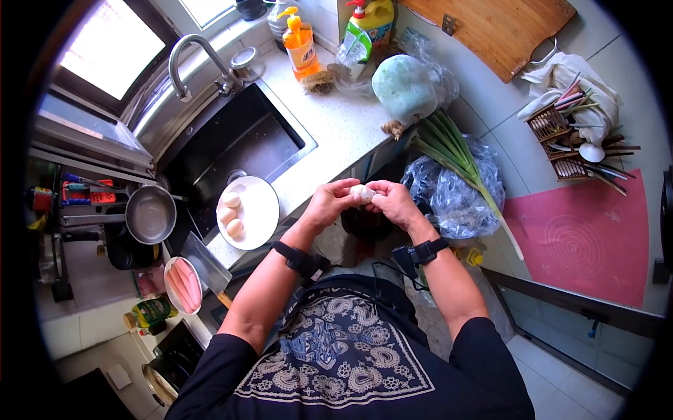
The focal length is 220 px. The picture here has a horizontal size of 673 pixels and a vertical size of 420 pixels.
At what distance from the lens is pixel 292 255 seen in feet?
1.17

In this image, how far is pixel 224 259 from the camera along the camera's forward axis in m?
0.56

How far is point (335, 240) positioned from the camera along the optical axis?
1325 mm

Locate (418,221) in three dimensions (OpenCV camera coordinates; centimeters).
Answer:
(13.0, 0.2, 38.6)

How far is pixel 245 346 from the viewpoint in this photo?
244 mm

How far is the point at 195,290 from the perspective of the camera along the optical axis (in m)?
0.52

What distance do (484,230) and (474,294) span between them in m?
0.38

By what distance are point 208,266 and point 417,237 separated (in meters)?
0.61

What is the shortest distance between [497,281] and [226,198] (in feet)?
4.97

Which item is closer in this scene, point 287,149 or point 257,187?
point 257,187

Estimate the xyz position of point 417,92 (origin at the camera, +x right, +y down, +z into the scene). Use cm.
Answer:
(17.1, -31.5, 44.3)

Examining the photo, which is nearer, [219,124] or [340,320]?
[340,320]

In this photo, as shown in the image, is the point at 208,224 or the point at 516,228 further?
the point at 208,224

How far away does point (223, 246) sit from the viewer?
0.56 meters

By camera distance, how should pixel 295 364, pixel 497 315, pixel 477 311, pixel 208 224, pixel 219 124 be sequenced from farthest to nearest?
1. pixel 497 315
2. pixel 208 224
3. pixel 219 124
4. pixel 477 311
5. pixel 295 364

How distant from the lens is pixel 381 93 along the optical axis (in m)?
0.49

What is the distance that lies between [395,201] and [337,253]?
3.139 feet

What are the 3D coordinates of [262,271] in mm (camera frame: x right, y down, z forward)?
(-141, 84, 326)

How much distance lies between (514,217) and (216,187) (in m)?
1.26

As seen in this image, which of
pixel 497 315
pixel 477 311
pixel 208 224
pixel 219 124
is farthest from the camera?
pixel 497 315

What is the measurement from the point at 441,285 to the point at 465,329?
9.3 centimetres

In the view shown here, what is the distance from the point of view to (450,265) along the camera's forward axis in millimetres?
343

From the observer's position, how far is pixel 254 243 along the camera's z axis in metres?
0.54
